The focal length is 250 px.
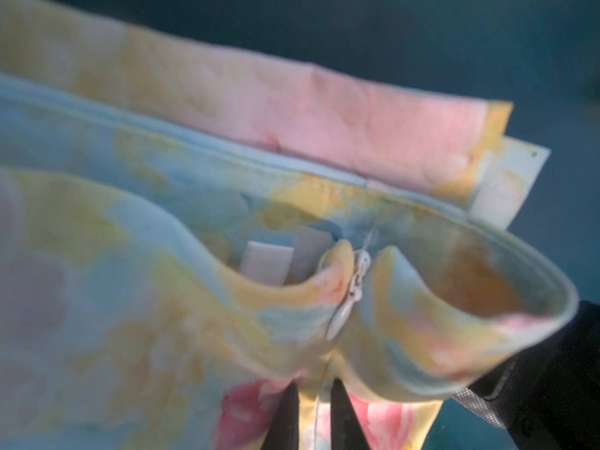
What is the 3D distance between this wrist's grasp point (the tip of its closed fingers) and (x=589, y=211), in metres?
0.228

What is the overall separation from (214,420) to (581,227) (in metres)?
0.259

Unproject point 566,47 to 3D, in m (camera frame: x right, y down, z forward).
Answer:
(0.114, -0.071, 0.105)

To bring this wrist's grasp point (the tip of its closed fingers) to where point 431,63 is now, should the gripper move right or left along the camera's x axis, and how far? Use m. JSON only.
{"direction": "right", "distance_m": 0.035}

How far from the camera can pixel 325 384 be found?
0.096m

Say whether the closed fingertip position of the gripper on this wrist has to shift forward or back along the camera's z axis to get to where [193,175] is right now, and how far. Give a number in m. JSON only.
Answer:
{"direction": "back", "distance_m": 0.025}

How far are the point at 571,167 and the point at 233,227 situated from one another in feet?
0.627

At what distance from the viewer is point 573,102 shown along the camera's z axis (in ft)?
0.392

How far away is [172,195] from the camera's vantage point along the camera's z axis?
66 mm

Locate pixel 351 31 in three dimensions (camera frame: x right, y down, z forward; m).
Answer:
(0.013, -0.046, 0.066)

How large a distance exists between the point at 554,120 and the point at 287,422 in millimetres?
168

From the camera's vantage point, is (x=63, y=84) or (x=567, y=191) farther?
(x=567, y=191)

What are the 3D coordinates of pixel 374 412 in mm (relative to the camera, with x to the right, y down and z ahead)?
(33, 77, 104)

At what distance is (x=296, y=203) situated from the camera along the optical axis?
7.5cm

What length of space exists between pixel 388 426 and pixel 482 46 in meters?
0.147

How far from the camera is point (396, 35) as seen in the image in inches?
2.82

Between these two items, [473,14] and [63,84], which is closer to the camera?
[63,84]

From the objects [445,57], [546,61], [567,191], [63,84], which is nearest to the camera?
[63,84]

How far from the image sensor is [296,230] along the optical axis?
7.8 centimetres

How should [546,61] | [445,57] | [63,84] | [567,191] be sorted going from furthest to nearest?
[567,191] → [546,61] → [445,57] → [63,84]

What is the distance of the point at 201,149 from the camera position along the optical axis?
63mm

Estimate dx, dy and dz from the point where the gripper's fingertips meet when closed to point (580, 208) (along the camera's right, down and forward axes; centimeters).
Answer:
(18.7, -6.7, 7.0)

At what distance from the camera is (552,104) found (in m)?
0.113

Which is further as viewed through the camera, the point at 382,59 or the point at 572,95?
the point at 572,95

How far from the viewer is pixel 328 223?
0.080 metres

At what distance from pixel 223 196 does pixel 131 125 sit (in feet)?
0.077
